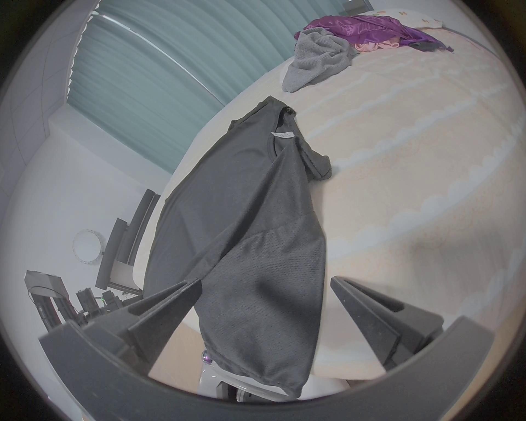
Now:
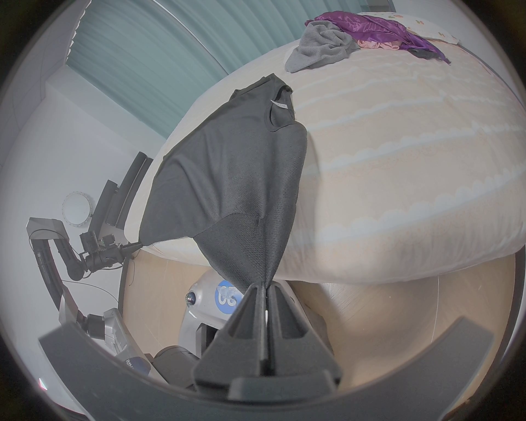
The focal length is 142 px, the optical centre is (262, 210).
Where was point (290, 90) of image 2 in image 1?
[293, 112]
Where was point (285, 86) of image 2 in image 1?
[286, 108]
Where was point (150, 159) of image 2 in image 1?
[158, 196]
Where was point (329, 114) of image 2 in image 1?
[361, 140]
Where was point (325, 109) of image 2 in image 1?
[351, 133]
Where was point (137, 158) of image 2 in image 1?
[145, 195]
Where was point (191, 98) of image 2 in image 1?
[192, 133]
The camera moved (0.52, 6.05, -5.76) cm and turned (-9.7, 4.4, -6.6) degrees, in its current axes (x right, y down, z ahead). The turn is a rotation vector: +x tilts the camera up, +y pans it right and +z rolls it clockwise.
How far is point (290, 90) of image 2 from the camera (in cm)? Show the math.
In image 1: (293, 112)
Lens distortion: too large to triangulate
Depth by eye: about 25.5 cm
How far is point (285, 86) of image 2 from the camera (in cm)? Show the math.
In image 1: (286, 108)
Lens distortion: too large to triangulate
Depth by eye: about 25.5 cm
